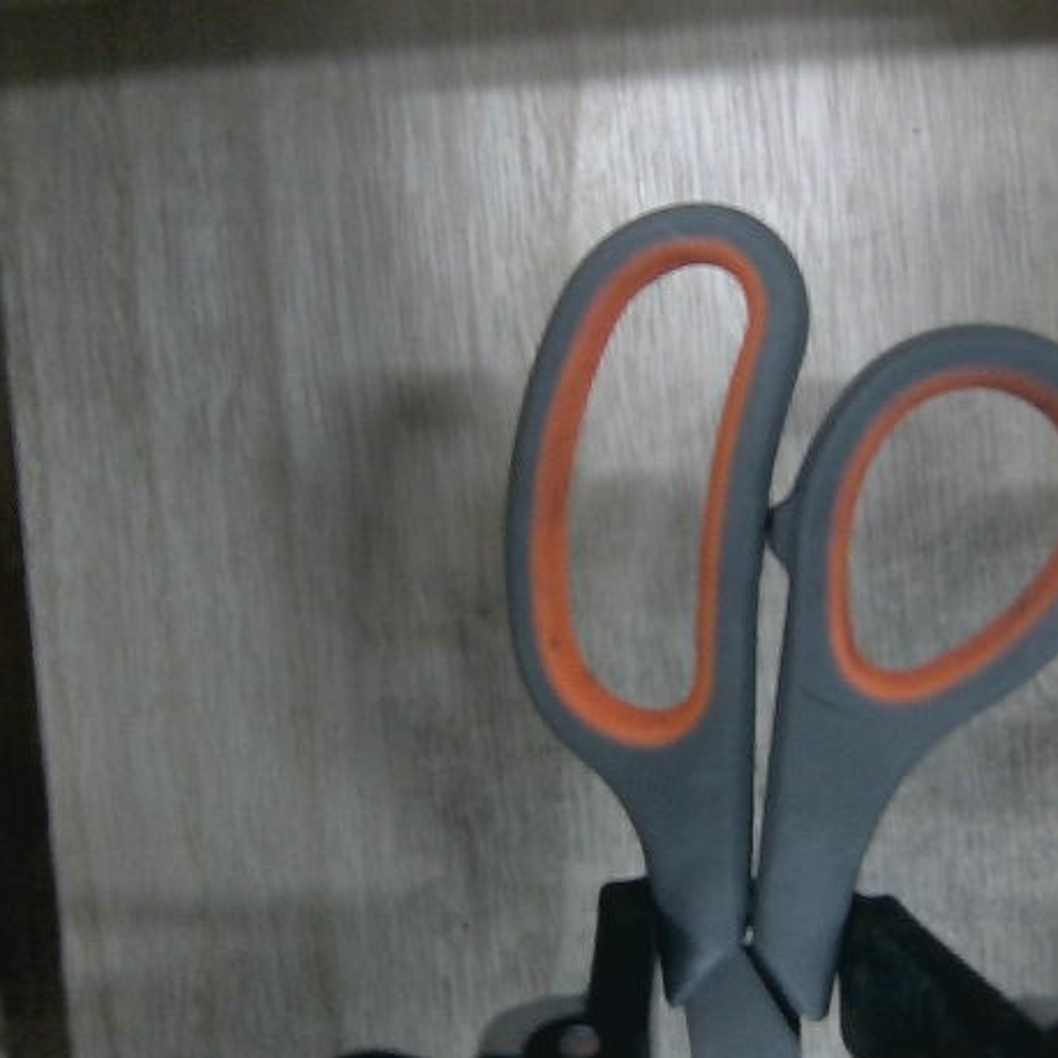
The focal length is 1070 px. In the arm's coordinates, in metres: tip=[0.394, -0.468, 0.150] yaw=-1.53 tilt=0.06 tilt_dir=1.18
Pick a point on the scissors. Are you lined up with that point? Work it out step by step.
Scissors: pixel (747, 948)
Going straight down, the gripper lands at: (756, 944)
Offset right in the image ≈ -0.002 m
Offset up in the image ≈ 0.004 m
Image right, in the arm's axes = (cos(yaw), sin(yaw)) = (cos(-1.53), sin(-1.53)) = (0.041, -0.999)
Image up, in the arm's axes = (-sin(yaw), cos(yaw)) = (0.999, 0.041)
Move = offset right × image right + offset up × image up = -0.002 × (0.041, -0.999) + 0.004 × (0.999, 0.041) = (0.004, 0.002) m
New position = tip + move = (0.394, -0.468) + (0.004, 0.002) = (0.398, -0.466) m
Distance to move = √(0.004² + 0.002²) = 0.004 m
Lined up (within 0.02 m)? 0.004 < 0.02, so yes
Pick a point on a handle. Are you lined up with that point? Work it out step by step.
Handle: pixel (680, 763)
Going straight down, the gripper lands at: (756, 944)
Offset right in the image ≈ -0.010 m
Offset up in the image ≈ 0.032 m
Image right, in the arm's axes = (cos(yaw), sin(yaw)) = (cos(-1.53), sin(-1.53)) = (0.041, -0.999)
Image up, in the arm's axes = (-sin(yaw), cos(yaw)) = (0.999, 0.041)
Move = offset right × image right + offset up × image up = -0.010 × (0.041, -0.999) + 0.032 × (0.999, 0.041) = (0.032, 0.011) m
New position = tip + move = (0.394, -0.468) + (0.032, 0.011) = (0.426, -0.457) m
Distance to move = √(0.032² + 0.011²) = 0.034 m
Lined up (within 0.02 m)? 0.034 ≥ 0.02, so no
